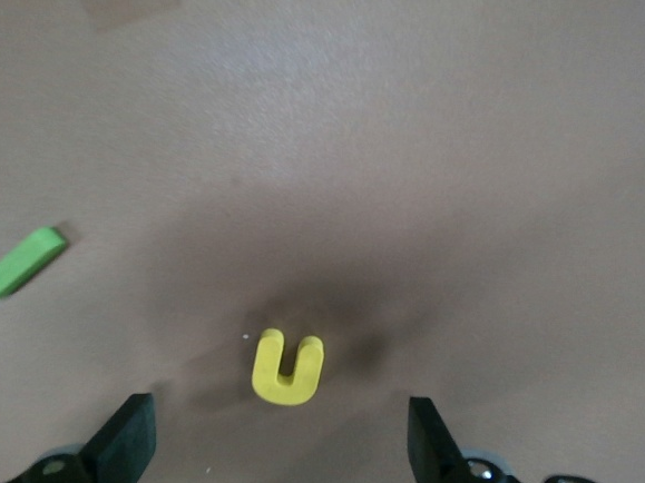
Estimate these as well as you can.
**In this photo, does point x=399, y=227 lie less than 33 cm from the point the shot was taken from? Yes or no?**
yes

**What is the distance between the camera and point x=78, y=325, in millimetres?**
roughly 152 mm

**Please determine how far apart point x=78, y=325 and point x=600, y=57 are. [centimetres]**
roughly 20.1 cm

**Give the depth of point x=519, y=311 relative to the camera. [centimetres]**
roughly 15.5 cm

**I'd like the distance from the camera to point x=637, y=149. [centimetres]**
roughly 14.8 cm

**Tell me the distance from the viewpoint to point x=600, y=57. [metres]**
roughly 0.143 m

